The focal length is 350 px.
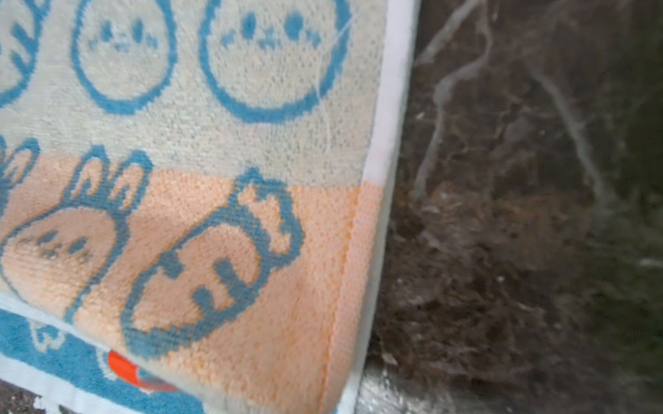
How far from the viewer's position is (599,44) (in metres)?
0.099

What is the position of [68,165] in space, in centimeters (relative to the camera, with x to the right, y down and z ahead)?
(-10.5, -1.6, 12.6)

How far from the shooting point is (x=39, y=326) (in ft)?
0.498

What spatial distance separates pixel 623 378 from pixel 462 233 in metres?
0.053

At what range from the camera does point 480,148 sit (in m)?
0.106

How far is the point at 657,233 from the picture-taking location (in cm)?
9.9

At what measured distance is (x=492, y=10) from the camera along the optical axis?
10.3cm

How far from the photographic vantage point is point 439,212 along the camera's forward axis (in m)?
0.109

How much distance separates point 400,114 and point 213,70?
2.36 inches

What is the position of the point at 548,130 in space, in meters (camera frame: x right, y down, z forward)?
(0.055, -0.018, 0.102)

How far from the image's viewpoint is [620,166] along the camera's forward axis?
10.0cm

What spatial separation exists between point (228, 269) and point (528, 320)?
88mm

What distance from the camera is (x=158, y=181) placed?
0.385 ft
